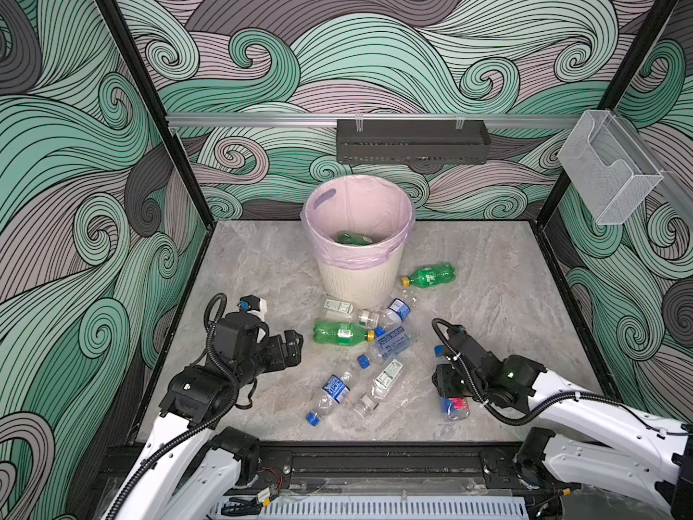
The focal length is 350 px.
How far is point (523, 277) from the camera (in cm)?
108.5
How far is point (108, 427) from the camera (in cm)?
77.6
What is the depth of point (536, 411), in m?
0.521
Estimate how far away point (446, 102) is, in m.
0.949
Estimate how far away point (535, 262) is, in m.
1.128
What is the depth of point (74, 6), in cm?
69.4
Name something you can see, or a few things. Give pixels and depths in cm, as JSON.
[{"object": "white ribbed waste bin", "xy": [369, 286], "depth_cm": 91.5}, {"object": "green bottle near bin", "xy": [442, 273], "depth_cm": 103.3}]
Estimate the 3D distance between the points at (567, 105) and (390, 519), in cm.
109.4
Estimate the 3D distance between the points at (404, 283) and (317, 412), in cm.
42.4
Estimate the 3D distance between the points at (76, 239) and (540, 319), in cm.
113.7
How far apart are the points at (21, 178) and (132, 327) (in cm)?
42.4
